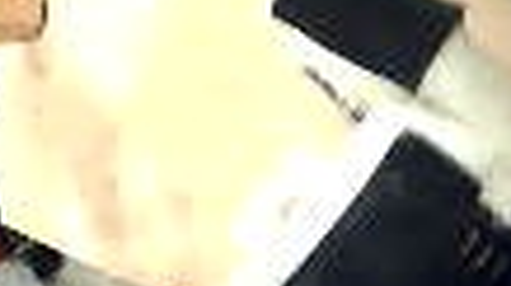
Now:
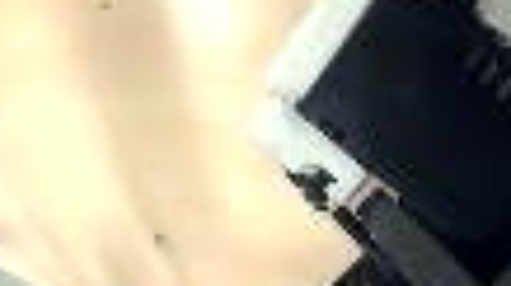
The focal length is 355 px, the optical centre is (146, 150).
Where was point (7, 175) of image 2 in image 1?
[189, 118]
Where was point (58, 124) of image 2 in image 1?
[275, 65]
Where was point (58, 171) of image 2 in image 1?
[253, 105]
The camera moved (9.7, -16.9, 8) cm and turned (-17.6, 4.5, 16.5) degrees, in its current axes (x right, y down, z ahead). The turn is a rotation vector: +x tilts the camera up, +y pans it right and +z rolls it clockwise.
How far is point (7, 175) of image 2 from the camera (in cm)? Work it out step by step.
Same point in image 1: (189, 118)
Lens distortion: too large to triangulate
Depth by eye ≈ 26.3 cm
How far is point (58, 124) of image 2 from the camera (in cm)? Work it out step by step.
Same point in image 1: (275, 65)
Lens distortion: too large to triangulate
Depth by eye ≈ 17.8 cm
